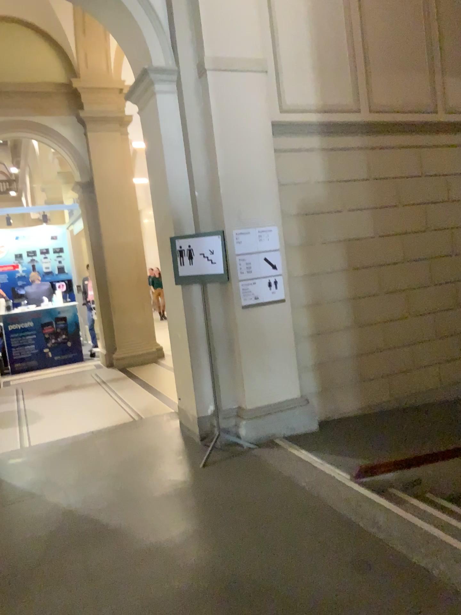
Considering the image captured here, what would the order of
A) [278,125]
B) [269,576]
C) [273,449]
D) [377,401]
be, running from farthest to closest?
[377,401] > [278,125] > [273,449] > [269,576]

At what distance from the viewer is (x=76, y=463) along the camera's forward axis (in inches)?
171

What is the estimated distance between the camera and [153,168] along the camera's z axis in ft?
14.9

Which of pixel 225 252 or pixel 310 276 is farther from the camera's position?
pixel 310 276

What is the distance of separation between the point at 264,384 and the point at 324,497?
137cm

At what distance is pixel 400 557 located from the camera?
8.35 feet

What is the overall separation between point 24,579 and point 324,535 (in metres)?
1.64

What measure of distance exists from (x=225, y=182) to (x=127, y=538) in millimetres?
2782

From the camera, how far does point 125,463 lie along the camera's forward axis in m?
4.23

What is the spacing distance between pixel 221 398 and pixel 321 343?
1.12 metres

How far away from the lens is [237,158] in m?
4.31

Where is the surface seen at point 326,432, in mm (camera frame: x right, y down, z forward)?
(829, 1104, 4469)

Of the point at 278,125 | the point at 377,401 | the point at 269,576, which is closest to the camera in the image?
the point at 269,576

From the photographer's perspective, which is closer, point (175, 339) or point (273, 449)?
point (273, 449)

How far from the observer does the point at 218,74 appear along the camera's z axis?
4203 mm

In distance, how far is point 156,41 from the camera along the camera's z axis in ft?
14.1

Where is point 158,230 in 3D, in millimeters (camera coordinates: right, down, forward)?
(-654, -672, 4594)

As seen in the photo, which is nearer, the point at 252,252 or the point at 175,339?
the point at 252,252

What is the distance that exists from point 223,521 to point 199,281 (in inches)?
76.1

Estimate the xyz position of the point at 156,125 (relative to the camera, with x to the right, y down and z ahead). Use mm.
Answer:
(-658, -1579, 4480)

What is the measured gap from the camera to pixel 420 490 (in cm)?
362

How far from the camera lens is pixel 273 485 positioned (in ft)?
11.5

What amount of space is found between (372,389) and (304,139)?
2447 mm
